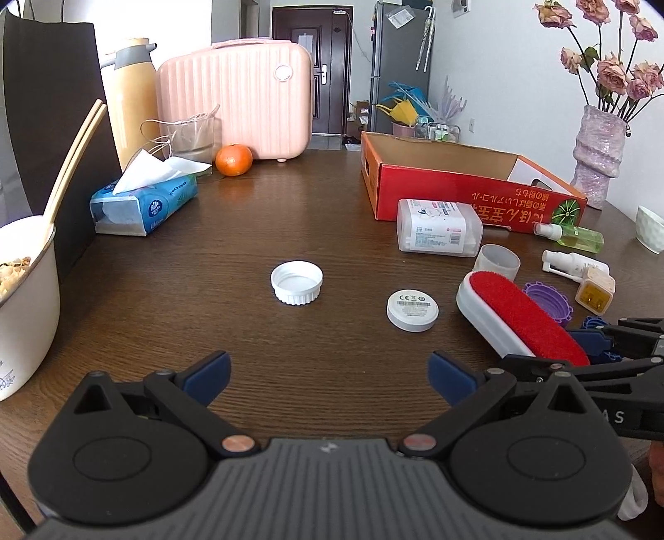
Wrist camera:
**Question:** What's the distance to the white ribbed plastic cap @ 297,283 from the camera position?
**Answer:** around 244 mm

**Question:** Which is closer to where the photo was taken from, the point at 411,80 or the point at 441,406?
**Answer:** the point at 441,406

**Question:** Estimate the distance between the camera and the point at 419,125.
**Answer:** around 2010 mm

